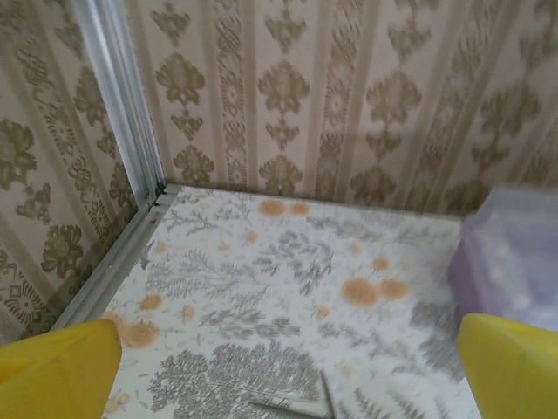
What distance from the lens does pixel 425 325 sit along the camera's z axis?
1.198 ft

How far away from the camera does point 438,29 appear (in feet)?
1.221

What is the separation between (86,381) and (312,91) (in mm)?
418

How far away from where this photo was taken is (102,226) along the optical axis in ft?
1.565

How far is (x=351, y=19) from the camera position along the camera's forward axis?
1.248 ft

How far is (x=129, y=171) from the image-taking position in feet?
1.702

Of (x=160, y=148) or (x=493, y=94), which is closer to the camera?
(x=493, y=94)

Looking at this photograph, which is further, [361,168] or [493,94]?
[361,168]

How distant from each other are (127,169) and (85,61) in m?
0.163

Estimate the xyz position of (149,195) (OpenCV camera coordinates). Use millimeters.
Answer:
(-215, -24, 549)

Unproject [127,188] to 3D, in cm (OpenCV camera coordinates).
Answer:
(-24.0, -3.4, 52.6)

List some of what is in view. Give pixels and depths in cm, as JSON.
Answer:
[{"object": "thin metal shaft", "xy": [328, 394], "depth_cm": 30.8}]

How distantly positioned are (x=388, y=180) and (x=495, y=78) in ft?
0.592

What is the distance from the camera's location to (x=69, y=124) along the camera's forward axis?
390 mm

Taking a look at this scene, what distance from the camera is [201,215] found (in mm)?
489

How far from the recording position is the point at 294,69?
42.6 centimetres

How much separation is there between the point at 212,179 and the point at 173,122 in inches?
4.24

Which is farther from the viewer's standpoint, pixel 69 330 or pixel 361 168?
pixel 361 168
